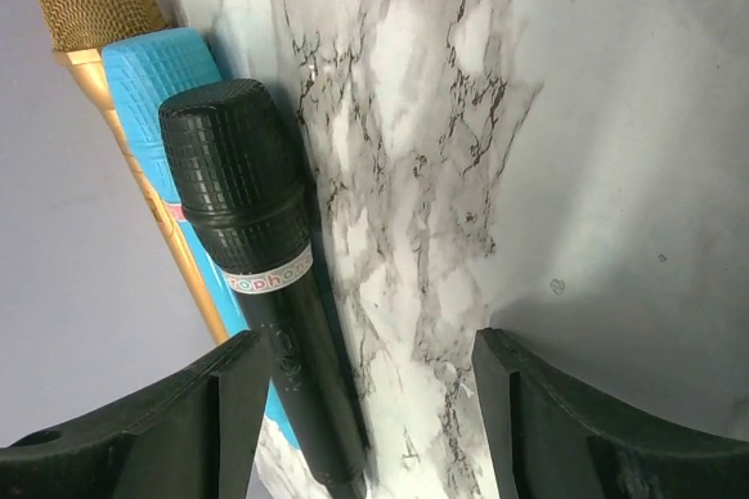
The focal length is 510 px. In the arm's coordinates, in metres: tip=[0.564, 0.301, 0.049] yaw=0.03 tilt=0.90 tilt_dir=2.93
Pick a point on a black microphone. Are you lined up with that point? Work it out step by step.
Black microphone: pixel (232, 158)
Where the gripper would land if lowered straight down: (442, 302)
Error right in the picture ≈ -0.064 m
Error up in the picture ≈ 0.037 m
Picture right, in the arm's axes = (cos(yaw), sin(yaw)) = (cos(0.03), sin(0.03)) = (1.000, 0.030)
Picture up, in the arm's axes = (-sin(yaw), cos(yaw)) = (-0.030, 1.000)
Move = error right × picture right + error up × picture up = -0.064 × (1.000, 0.030) + 0.037 × (-0.030, 1.000) = (-0.065, 0.035) m
Goal = tip + move = (0.564, 0.301) + (-0.065, 0.035) = (0.499, 0.336) m
Distance to move = √((-0.065)² + 0.035²) = 0.074 m
Lined up (within 0.02 m)? 0.074 ≥ 0.02, so no
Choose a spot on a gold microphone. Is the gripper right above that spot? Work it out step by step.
Gold microphone: pixel (95, 4)
Where the gripper would land if lowered straight down: (442, 302)
Error right in the picture ≈ -0.144 m
Error up in the picture ≈ 0.072 m
Picture right, in the arm's axes = (cos(yaw), sin(yaw)) = (cos(0.03), sin(0.03)) = (1.000, 0.030)
Picture up, in the arm's axes = (-sin(yaw), cos(yaw)) = (-0.030, 1.000)
Move = error right × picture right + error up × picture up = -0.144 × (1.000, 0.030) + 0.072 × (-0.030, 1.000) = (-0.146, 0.068) m
Goal = tip + move = (0.564, 0.301) + (-0.146, 0.068) = (0.418, 0.369) m
Distance to move = √((-0.146)² + 0.068²) = 0.161 m
Lined up (within 0.02 m)? 0.161 ≥ 0.02, so no
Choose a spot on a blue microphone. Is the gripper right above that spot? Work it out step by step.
Blue microphone: pixel (149, 67)
Where the gripper would land if lowered straight down: (442, 302)
Error right in the picture ≈ -0.102 m
Error up in the picture ≈ 0.059 m
Picture right, in the arm's axes = (cos(yaw), sin(yaw)) = (cos(0.03), sin(0.03)) = (1.000, 0.030)
Picture up, in the arm's axes = (-sin(yaw), cos(yaw)) = (-0.030, 1.000)
Move = error right × picture right + error up × picture up = -0.102 × (1.000, 0.030) + 0.059 × (-0.030, 1.000) = (-0.104, 0.056) m
Goal = tip + move = (0.564, 0.301) + (-0.104, 0.056) = (0.460, 0.357) m
Distance to move = √((-0.104)² + 0.056²) = 0.118 m
Lined up (within 0.02 m)? 0.118 ≥ 0.02, so no
